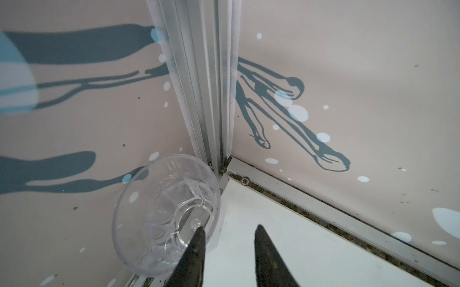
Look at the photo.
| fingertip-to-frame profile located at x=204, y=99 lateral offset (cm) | 2 to the left |
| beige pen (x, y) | No beige pen in view. |
